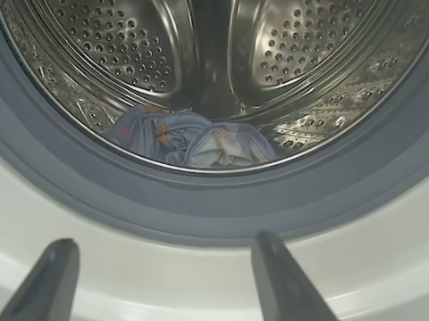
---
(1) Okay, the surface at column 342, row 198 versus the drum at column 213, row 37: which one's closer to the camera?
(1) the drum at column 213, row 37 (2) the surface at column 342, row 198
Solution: 2
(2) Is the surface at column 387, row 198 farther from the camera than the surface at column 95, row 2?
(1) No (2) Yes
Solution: 1
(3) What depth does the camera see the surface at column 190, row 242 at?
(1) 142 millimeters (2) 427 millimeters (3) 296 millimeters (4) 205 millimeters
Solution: 3
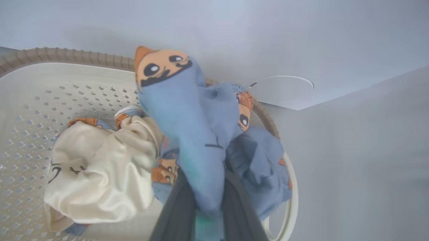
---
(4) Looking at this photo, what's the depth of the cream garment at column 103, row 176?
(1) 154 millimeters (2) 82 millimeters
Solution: 1
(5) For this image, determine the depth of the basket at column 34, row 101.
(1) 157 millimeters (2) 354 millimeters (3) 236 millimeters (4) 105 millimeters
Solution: 1
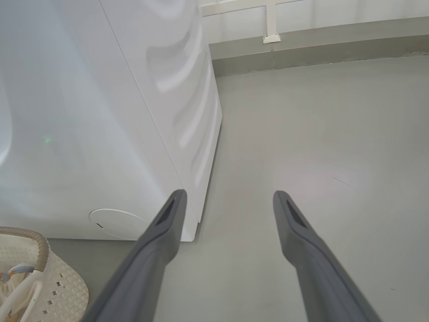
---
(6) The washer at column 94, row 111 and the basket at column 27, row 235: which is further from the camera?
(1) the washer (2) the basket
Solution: 2
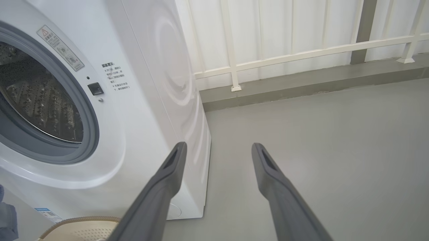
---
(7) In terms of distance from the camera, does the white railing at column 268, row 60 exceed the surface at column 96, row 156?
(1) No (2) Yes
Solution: 2
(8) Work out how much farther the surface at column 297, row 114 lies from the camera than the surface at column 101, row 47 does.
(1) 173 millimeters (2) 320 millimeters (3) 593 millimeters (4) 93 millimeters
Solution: 3
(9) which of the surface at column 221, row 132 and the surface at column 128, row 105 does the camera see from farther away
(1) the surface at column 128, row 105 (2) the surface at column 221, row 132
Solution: 2
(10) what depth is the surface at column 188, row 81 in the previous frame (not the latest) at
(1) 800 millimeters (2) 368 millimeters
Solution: 2
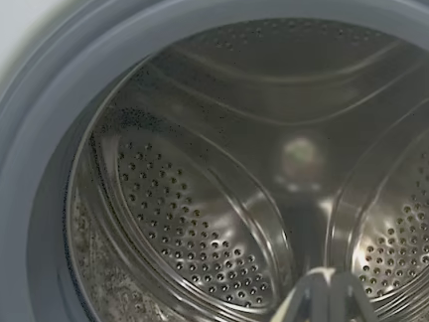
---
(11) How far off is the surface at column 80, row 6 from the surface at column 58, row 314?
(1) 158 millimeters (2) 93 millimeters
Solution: 1
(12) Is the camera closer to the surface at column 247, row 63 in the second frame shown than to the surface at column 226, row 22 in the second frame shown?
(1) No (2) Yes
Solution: 1
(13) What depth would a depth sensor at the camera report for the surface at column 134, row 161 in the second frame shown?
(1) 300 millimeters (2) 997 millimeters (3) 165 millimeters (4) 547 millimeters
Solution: 3
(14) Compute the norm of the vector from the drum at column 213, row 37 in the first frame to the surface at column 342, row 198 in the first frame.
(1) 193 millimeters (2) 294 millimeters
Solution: 2
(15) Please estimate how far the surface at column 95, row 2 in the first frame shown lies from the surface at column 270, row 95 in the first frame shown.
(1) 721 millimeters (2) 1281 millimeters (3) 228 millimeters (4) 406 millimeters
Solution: 3
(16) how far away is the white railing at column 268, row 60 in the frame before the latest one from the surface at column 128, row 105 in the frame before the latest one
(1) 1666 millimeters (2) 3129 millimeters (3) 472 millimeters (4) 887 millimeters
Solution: 4
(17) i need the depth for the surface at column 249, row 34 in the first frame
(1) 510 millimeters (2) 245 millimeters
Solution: 1
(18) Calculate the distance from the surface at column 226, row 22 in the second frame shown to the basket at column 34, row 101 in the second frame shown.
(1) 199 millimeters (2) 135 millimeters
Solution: 1
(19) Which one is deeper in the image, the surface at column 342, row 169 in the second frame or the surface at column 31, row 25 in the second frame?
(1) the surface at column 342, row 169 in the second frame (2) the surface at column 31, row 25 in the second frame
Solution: 1
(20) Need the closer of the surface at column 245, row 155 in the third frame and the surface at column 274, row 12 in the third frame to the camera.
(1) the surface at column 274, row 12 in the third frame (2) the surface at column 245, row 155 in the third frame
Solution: 2
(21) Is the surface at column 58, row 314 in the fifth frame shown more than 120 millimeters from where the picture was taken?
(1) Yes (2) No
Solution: 1
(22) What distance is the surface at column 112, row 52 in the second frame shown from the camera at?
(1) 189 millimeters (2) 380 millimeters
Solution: 1
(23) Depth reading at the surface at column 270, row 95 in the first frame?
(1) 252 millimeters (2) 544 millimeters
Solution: 2
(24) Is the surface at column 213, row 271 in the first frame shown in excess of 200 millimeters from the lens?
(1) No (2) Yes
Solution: 2
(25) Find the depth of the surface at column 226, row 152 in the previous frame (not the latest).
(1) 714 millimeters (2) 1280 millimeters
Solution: 1
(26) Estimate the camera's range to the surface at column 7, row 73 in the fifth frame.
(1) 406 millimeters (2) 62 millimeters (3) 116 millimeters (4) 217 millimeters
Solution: 4
